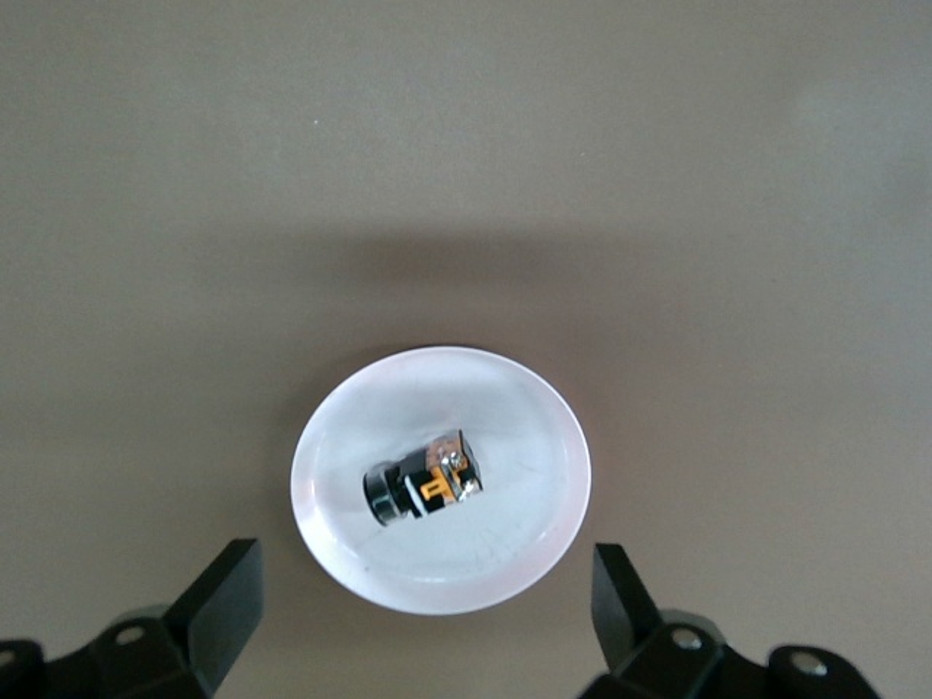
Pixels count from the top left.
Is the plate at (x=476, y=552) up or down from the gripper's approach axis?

down

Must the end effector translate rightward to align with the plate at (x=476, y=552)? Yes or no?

Yes.

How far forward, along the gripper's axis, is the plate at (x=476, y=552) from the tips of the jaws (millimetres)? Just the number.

206

